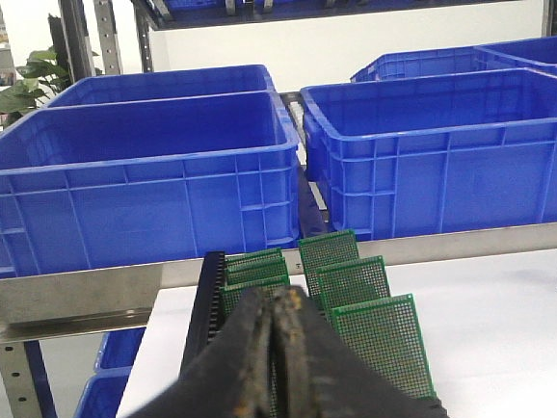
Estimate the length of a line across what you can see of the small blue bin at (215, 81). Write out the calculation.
Real size ≈ 41.8 cm
Opposite edges: (62, 93), (270, 76)
Size in pixels = √((270 − 62)² + (93 − 76)²) = 209 px
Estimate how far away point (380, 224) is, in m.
0.631
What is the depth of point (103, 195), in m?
0.576
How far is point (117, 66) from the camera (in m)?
1.577
